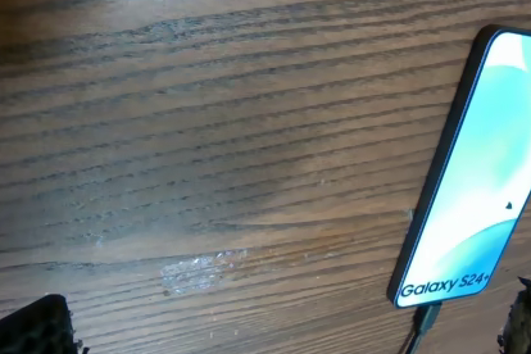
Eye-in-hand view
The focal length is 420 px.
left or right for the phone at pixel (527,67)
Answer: right
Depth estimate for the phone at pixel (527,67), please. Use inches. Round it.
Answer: roughly 7 inches
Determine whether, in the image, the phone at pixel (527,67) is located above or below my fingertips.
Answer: above
